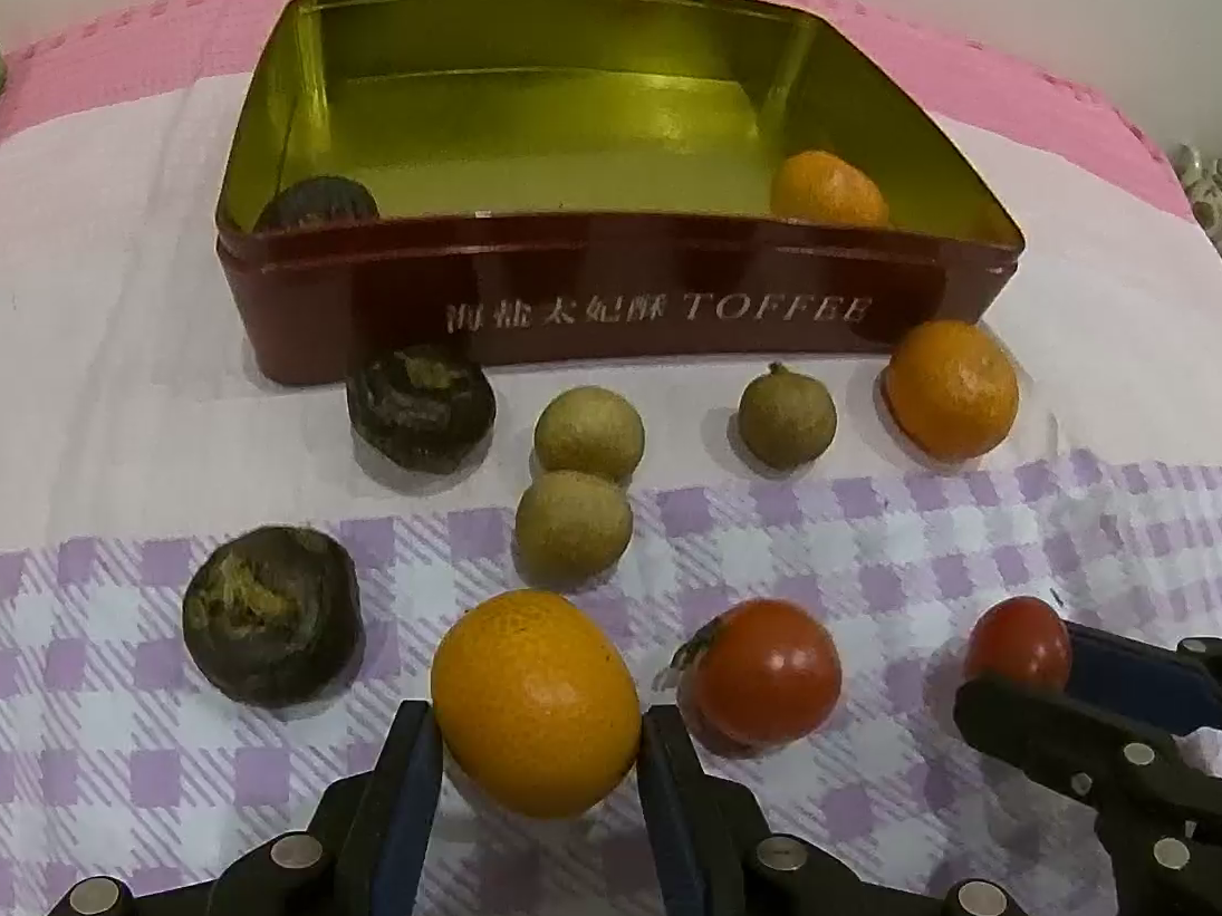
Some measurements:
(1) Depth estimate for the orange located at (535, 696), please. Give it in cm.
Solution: Estimated at 10.6 cm.
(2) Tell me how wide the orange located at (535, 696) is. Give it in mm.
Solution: roughly 39 mm
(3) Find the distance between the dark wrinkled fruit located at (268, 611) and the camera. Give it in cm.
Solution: Roughly 12.1 cm from the viewpoint.
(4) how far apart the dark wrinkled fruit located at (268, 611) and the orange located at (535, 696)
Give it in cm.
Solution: ~5.3 cm
